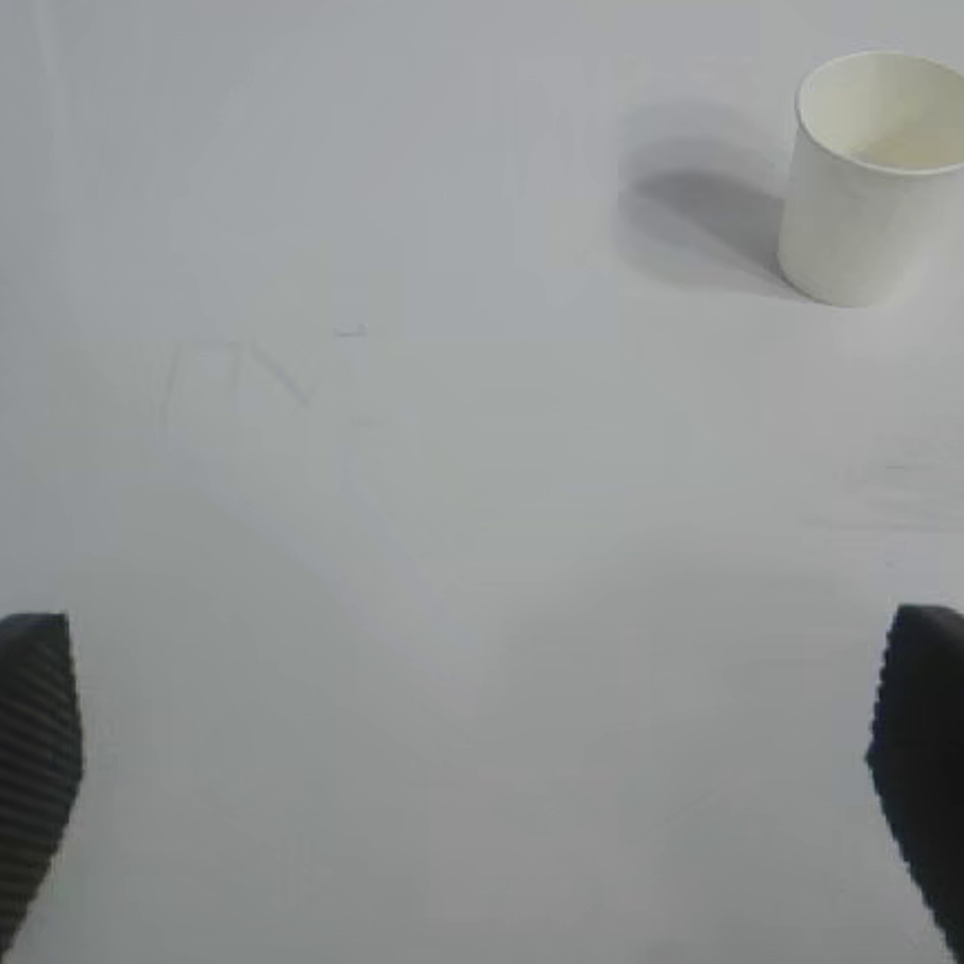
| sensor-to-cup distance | 19 inches |
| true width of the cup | 2 inches |
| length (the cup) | 4 inches |
